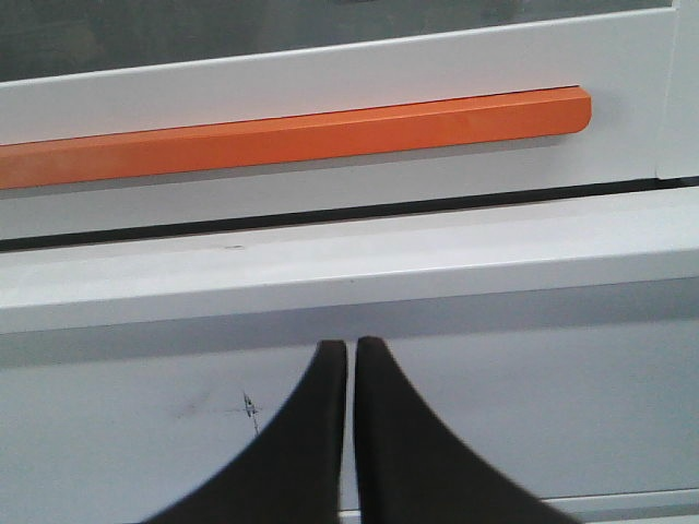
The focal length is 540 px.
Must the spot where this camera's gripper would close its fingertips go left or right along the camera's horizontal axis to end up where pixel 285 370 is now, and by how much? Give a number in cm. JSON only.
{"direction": "left", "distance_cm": 3.9}

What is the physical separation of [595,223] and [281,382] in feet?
0.676

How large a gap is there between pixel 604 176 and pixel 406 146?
12.6 centimetres

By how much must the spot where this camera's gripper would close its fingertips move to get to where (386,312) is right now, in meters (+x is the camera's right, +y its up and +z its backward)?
(0.020, -0.009, -0.179)

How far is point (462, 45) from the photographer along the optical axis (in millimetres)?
308

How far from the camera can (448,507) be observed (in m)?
0.060

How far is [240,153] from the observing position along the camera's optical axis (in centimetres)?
31.2

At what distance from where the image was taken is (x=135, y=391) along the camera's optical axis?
0.340m

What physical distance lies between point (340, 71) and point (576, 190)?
0.165 meters

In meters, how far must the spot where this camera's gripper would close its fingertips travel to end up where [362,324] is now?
0.183

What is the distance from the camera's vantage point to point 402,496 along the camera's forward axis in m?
0.062

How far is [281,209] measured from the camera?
347 mm

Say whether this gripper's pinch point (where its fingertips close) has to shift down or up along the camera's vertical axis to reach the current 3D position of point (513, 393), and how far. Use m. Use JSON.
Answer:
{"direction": "down", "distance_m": 0.062}

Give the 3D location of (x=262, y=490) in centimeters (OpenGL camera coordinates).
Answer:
(-1.0, -2.9, -6.3)

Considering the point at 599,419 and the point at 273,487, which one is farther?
the point at 599,419

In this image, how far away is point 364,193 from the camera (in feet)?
1.119

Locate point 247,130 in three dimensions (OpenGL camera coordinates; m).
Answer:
(-0.059, 0.065, -0.311)

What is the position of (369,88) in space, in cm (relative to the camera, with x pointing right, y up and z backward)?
(1.2, 9.1, -31.7)

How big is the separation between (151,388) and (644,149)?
0.333 meters

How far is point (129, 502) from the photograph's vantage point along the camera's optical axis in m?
0.389

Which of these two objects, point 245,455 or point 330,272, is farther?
point 330,272

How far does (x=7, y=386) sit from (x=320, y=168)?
0.233 meters

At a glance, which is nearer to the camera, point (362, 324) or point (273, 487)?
point (273, 487)

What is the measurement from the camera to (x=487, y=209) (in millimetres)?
339

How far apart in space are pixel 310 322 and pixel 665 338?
200mm
